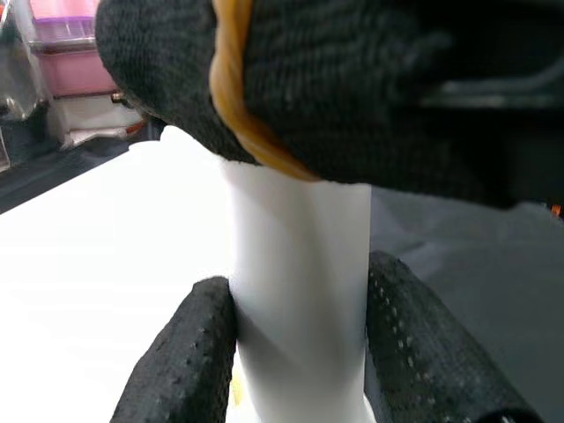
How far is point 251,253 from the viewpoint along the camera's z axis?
0.075m

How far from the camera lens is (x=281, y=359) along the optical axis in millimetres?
85

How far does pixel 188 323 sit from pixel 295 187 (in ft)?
0.111

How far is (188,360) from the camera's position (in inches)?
2.43

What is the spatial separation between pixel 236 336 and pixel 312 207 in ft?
0.134

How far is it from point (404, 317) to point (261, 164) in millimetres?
40

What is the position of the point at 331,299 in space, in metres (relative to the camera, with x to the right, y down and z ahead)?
(0.010, 0.019, 0.077)

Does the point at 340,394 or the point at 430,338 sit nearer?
the point at 430,338

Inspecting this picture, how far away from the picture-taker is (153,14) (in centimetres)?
5.9

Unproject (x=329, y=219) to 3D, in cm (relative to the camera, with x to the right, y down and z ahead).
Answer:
(0.8, 0.2, 6.9)

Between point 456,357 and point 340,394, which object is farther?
point 340,394

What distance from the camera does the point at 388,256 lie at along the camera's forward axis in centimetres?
8.6

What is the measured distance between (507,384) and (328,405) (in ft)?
0.156

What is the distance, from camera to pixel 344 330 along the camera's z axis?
0.270 feet

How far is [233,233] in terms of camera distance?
0.078m

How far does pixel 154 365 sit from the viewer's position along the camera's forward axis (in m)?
0.062

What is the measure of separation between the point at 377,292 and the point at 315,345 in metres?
0.019

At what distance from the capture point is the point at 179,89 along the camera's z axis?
61 millimetres

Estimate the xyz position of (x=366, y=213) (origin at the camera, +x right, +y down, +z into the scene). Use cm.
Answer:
(1.7, 0.0, 7.5)

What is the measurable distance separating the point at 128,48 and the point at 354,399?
0.096 meters
